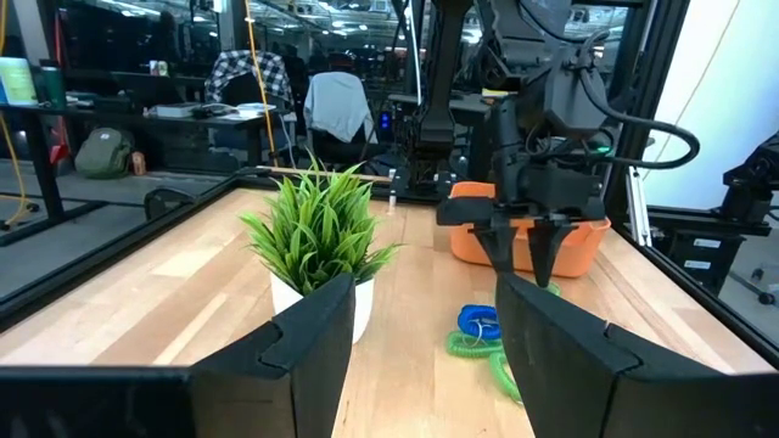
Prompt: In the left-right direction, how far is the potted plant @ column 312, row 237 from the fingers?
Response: left 70 millimeters

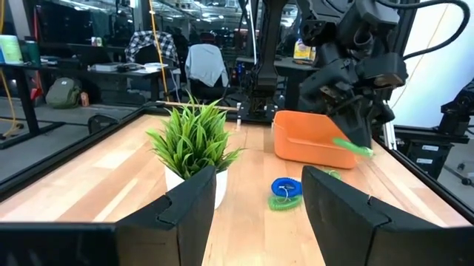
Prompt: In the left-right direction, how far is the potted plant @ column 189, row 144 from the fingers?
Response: left 70 millimeters

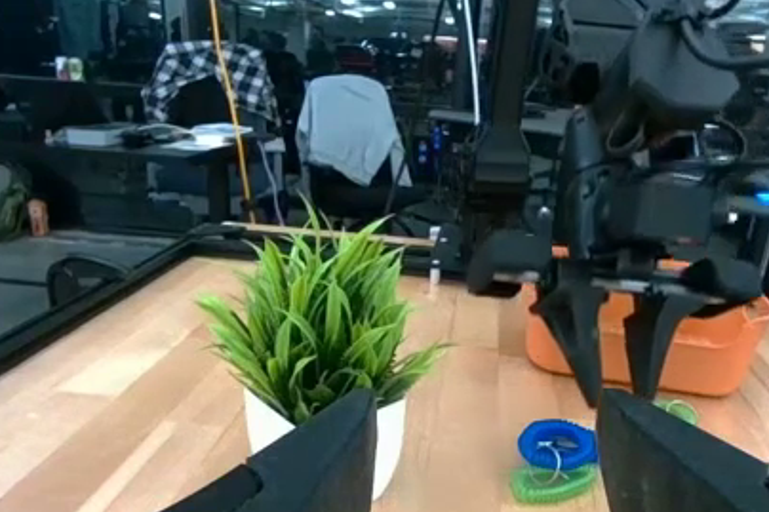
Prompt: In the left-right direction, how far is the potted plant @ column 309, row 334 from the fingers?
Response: left 70 millimeters

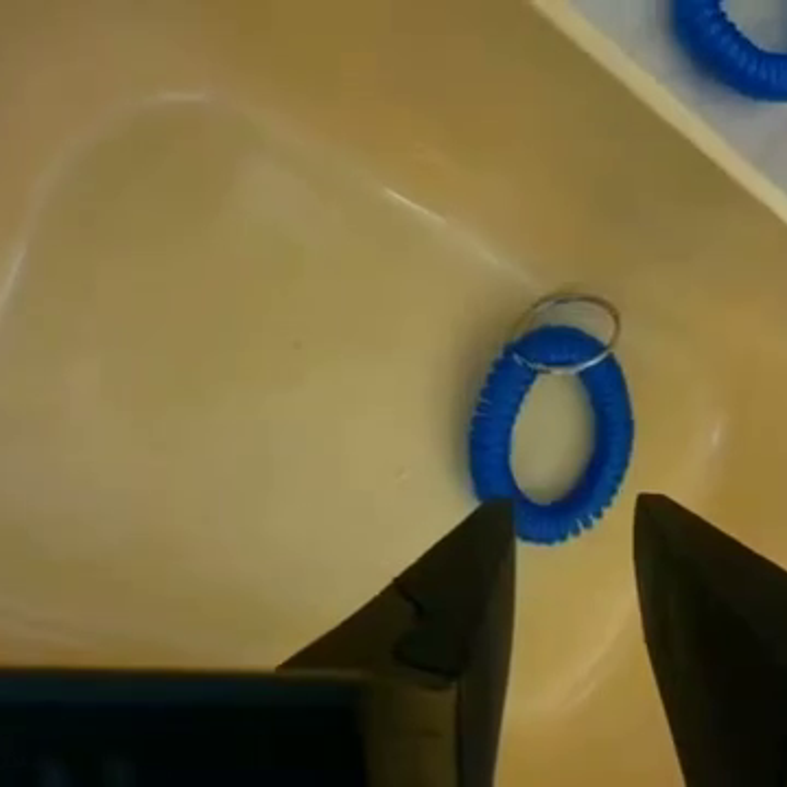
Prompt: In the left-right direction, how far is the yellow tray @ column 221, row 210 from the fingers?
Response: left 61 millimeters

